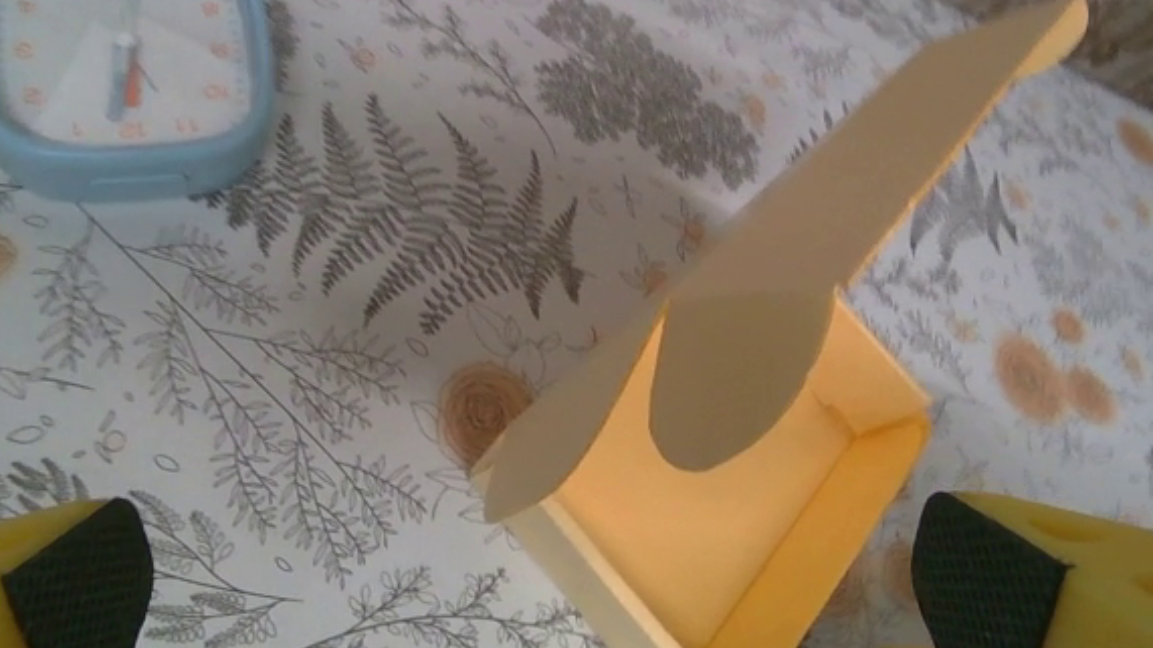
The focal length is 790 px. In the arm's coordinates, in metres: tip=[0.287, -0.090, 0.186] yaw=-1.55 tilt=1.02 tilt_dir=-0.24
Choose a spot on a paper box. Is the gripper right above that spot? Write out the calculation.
Paper box: pixel (715, 548)
Where the gripper would land: (303, 627)
Gap right in the image ≈ 0.147 m
Gap up in the image ≈ 0.029 m
Image right, in the arm's axes = (cos(yaw), sin(yaw)) = (cos(-1.55), sin(-1.55)) = (0.021, -1.000)
Image up, in the arm's axes = (-sin(yaw), cos(yaw)) = (1.000, 0.021)
Move = gap right · image right + gap up · image up = 0.147 · (0.021, -1.000) + 0.029 · (1.000, 0.021) = (0.032, -0.146) m
Target = tip + move = (0.287, -0.090) + (0.032, -0.146) = (0.319, -0.236) m
Length of the move = √(0.032² + (-0.146)²) = 0.149 m
Lined up (within 0.02 m)? 0.149 ≥ 0.02, so no
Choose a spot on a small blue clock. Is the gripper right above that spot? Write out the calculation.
Small blue clock: pixel (118, 53)
Where the gripper would land: (303, 627)
Gap right in the image ≈ -0.087 m
Gap up in the image ≈ 0.165 m
Image right, in the arm's axes = (cos(yaw), sin(yaw)) = (cos(-1.55), sin(-1.55)) = (0.021, -1.000)
Image up, in the arm's axes = (-sin(yaw), cos(yaw)) = (1.000, 0.021)
Move = gap right · image right + gap up · image up = -0.087 · (0.021, -1.000) + 0.165 · (1.000, 0.021) = (0.163, 0.090) m
Target = tip + move = (0.287, -0.090) + (0.163, 0.090) = (0.450, 0.000) m
Length of the move = √(0.163² + 0.090²) = 0.186 m
Lined up (within 0.02 m)? 0.186 ≥ 0.02, so no
